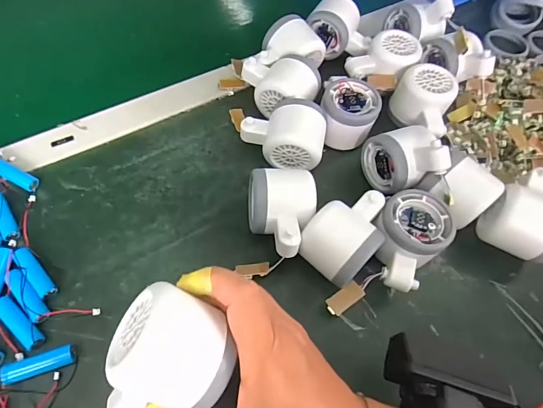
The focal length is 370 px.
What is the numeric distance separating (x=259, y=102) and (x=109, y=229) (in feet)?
0.677

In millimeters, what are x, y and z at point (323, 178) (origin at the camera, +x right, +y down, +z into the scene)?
(54, -27, 397)

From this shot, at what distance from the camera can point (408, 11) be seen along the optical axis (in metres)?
0.459

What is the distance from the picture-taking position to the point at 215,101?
42.6cm

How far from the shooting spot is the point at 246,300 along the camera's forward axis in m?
0.200

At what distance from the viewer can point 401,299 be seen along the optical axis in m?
0.339

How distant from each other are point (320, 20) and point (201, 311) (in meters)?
0.382

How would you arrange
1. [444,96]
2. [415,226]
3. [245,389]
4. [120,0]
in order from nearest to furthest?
1. [245,389]
2. [415,226]
3. [444,96]
4. [120,0]

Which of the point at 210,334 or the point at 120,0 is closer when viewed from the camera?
the point at 210,334

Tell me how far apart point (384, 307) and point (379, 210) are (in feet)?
0.288

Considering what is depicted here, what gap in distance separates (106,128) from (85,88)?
0.520m

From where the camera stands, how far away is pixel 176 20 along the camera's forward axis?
0.823m

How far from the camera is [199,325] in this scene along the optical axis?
0.194m

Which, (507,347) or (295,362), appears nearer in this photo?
(295,362)

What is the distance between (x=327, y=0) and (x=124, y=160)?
31.3 cm

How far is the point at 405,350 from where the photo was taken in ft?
0.799

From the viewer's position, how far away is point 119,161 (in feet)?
1.214

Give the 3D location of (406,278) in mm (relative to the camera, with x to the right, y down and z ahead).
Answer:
(110, 61, 314)

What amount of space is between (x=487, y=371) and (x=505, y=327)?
0.150 ft

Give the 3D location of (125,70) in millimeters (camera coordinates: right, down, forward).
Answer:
(-344, -313, 834)

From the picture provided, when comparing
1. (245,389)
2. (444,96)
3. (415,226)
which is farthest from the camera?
(444,96)

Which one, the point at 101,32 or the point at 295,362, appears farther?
the point at 101,32

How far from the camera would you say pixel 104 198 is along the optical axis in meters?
0.348
